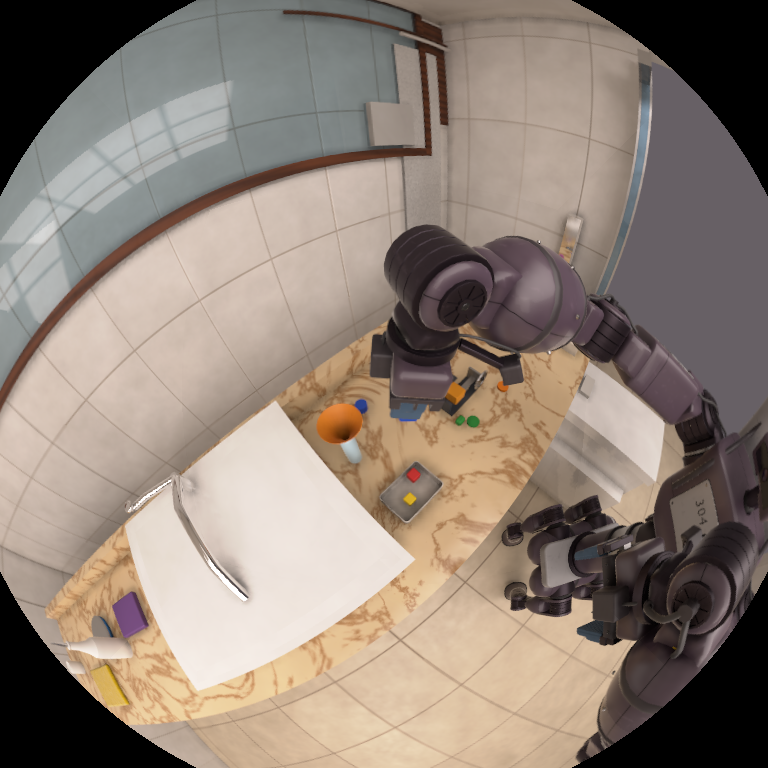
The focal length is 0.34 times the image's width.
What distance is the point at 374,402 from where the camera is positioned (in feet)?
2.663

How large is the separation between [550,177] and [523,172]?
15.9 cm

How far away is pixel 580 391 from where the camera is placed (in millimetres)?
995

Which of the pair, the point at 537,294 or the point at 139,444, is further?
the point at 139,444

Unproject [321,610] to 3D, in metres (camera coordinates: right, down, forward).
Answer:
(-0.122, 0.442, 0.355)

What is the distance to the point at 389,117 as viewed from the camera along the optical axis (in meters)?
0.744

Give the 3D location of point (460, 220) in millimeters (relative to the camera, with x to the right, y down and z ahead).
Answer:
(519, -1108, 1450)

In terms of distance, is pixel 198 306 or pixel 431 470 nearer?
pixel 431 470

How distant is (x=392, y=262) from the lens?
0.584 feet

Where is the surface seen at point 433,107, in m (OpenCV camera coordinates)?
(0.278, -1.555, 0.822)

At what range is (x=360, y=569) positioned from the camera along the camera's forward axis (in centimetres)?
41.0

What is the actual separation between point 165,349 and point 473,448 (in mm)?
1206

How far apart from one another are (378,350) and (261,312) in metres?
1.028

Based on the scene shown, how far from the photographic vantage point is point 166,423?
36.79 inches

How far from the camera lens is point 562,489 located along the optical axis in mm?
1194

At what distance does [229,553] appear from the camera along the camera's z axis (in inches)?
16.61

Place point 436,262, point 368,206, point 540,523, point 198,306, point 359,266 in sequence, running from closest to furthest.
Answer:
point 436,262 → point 198,306 → point 540,523 → point 368,206 → point 359,266

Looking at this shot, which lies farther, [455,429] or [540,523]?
[540,523]

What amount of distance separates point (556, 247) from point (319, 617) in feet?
5.918

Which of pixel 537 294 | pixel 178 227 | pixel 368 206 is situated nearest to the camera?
pixel 537 294

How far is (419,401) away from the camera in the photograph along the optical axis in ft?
0.797

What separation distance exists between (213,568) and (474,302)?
2.054 feet

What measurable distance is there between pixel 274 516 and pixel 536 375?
925mm
